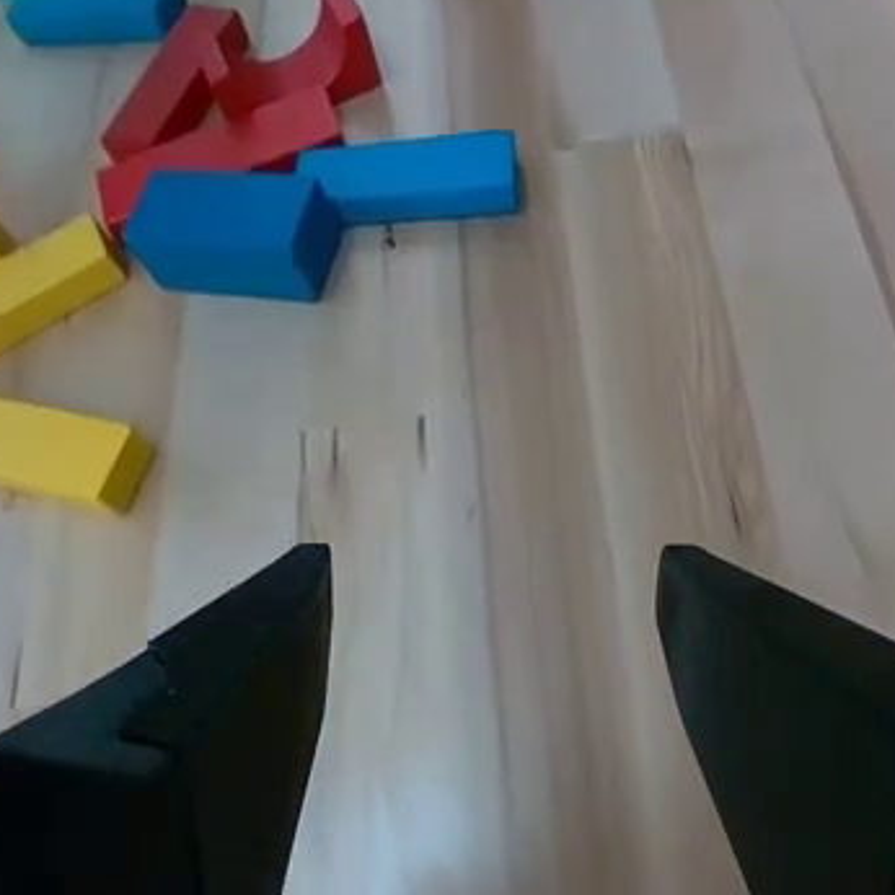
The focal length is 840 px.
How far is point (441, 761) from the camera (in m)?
0.209
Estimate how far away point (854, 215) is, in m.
0.256
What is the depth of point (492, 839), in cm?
19.9
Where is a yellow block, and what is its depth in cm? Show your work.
Position in the image: (21, 446)
Edge pixels: (22, 489), (40, 406)
Span in the image = sqrt((40 - 22)**2 + (489 - 406)**2) = 85 px
Physical span ~ 2.7 cm
Depth = focal length * physical span / span in the image = 840 * 2.7 / 85 = 26.7 cm
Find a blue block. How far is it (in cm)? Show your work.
Position in the image: (420, 179)
Edge pixels: (406, 141), (413, 221)
Span in the image = sqrt((413 - 406)**2 + (221 - 141)**2) = 80 px
Physical span ~ 2.7 cm
Depth = focal length * physical span / span in the image = 840 * 2.7 / 80 = 28.4 cm
